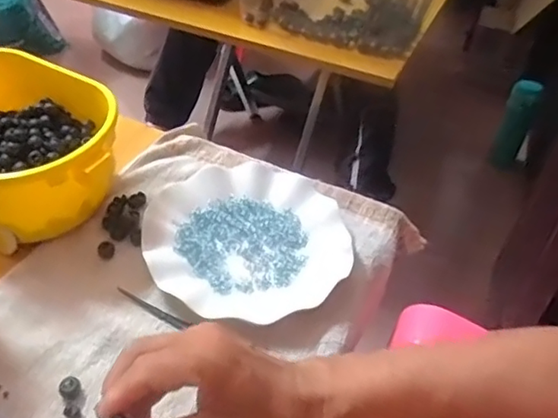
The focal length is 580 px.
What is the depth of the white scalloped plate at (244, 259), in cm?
54.4
